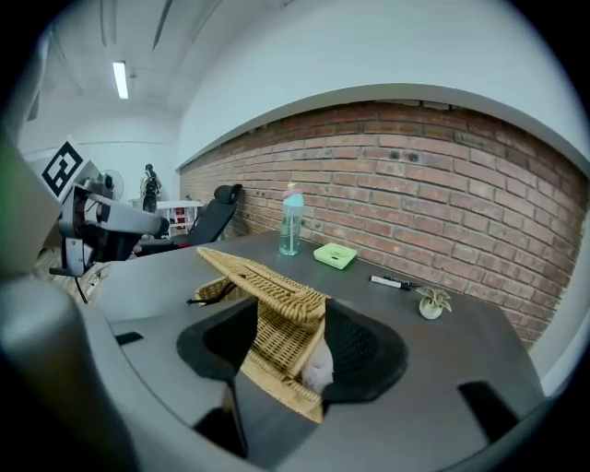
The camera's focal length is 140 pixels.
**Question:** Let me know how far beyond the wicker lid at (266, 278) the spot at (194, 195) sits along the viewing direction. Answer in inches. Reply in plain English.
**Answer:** The gap is 72.2 in.

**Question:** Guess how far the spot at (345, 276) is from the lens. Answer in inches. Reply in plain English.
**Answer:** The spot at (345, 276) sits about 17.2 in away.

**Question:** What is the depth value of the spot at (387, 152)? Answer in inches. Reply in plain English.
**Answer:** Roughly 17.4 in from the viewpoint.

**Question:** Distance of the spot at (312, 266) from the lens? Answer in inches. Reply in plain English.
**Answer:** It's 18.9 in away.

